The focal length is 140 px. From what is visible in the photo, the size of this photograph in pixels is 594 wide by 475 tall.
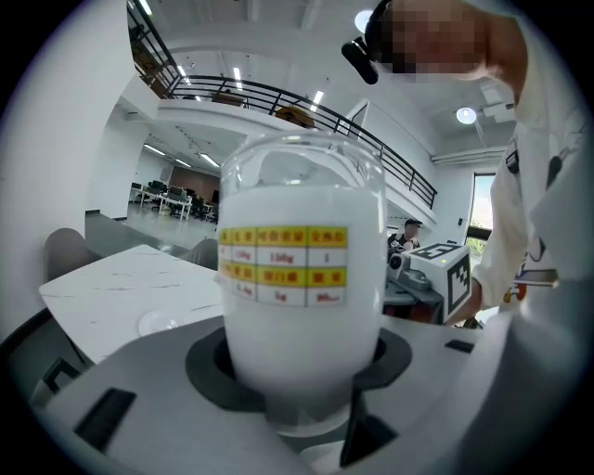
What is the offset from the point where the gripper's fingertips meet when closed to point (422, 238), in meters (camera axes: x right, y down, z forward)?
(3.888, -0.005, 3.422)

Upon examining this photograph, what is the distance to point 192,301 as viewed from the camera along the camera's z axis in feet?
1.482

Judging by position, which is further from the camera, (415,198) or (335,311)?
(415,198)

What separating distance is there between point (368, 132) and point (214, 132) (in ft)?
11.731

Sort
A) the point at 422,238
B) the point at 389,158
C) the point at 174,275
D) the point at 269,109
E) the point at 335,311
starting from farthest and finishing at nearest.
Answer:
the point at 422,238
the point at 389,158
the point at 269,109
the point at 174,275
the point at 335,311

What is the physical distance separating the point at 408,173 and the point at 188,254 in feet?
15.858

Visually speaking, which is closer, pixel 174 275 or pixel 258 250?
pixel 258 250

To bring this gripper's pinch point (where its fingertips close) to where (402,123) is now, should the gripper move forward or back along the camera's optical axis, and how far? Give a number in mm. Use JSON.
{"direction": "forward", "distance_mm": 2741}

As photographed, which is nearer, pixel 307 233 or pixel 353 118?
pixel 307 233

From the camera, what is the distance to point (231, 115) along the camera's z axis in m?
1.899

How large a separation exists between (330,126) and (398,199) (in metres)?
2.296

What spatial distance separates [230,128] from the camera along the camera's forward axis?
197.9 centimetres

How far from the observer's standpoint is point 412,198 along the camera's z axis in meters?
2.966

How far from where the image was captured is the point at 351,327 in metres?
0.048

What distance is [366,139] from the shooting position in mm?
2656

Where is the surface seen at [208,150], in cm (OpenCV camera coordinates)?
(-313.2, -303.7, 395.1)

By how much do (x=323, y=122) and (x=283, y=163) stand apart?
3340mm

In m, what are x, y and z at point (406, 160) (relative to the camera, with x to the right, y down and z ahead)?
(3.071, -2.206, 3.103)

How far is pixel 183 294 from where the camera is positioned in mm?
463

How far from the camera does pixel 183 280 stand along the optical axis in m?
0.540

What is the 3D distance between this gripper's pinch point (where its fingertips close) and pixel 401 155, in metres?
4.740

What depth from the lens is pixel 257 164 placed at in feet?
0.174

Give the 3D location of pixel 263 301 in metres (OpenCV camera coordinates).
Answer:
(-0.013, 0.024, 0.048)

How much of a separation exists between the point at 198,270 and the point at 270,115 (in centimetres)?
267.1

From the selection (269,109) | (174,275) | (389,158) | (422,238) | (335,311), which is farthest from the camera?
(422,238)

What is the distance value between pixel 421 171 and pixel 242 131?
16.275ft

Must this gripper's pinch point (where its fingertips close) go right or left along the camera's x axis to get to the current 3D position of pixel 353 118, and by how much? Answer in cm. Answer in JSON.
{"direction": "right", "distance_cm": 180.7}
